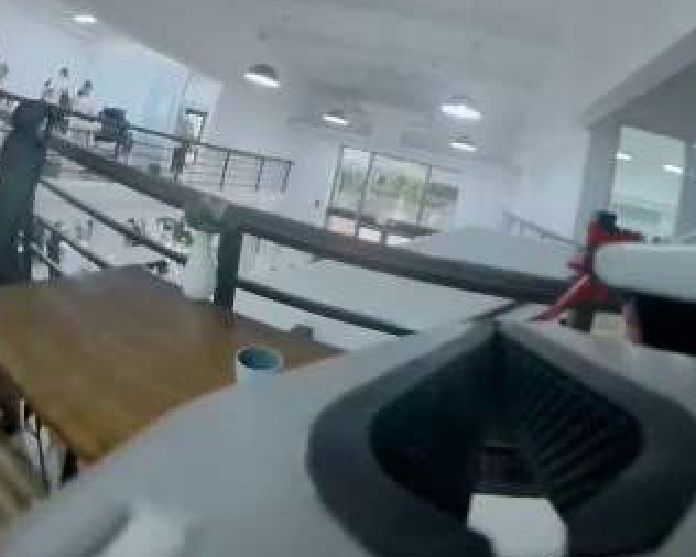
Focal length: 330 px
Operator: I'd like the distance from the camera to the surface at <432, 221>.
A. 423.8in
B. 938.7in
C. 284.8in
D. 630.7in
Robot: C
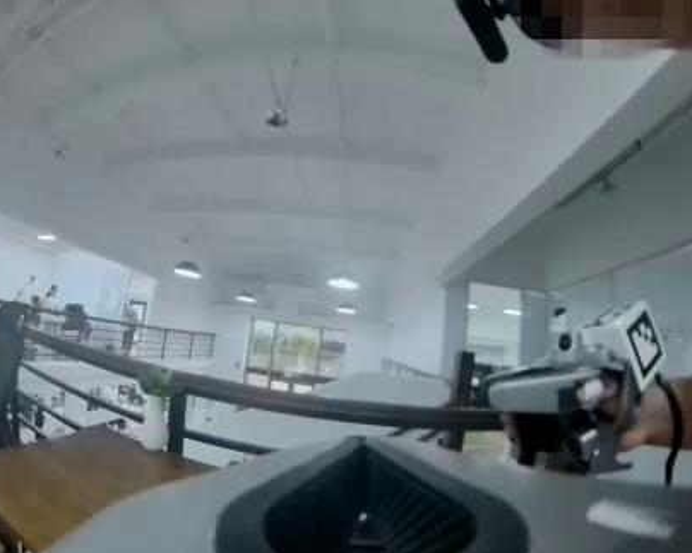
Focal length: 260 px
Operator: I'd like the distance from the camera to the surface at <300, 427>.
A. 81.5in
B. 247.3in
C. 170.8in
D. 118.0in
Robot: A
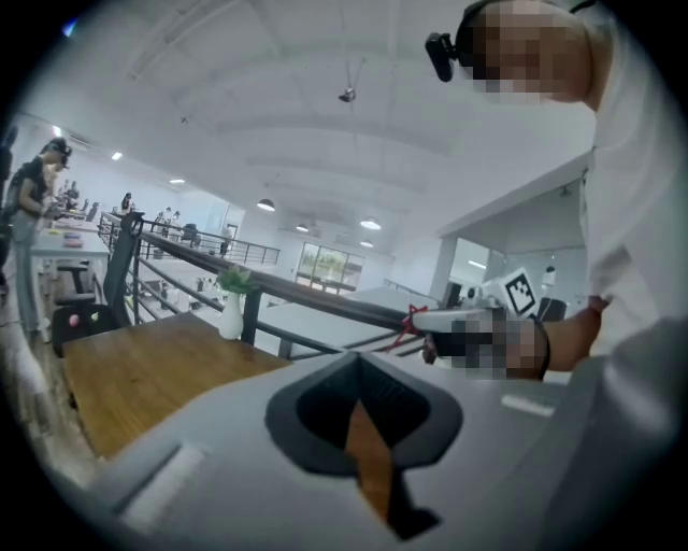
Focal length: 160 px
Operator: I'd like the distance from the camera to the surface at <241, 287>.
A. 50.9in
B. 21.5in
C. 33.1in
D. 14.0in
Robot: B
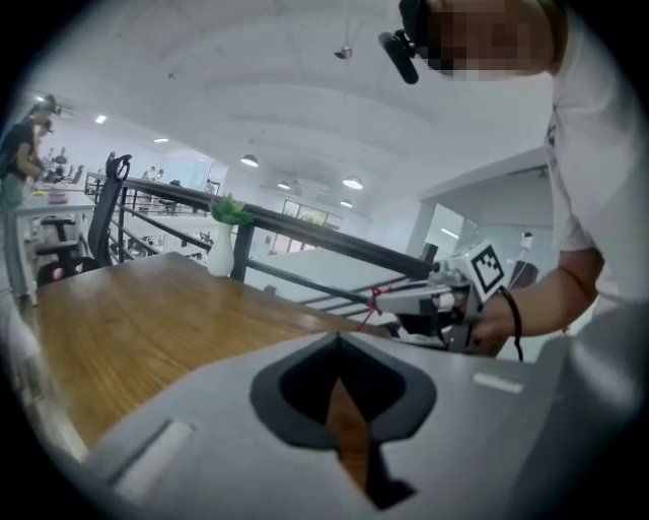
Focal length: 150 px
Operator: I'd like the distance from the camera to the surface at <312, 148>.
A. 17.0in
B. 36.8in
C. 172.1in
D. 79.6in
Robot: C
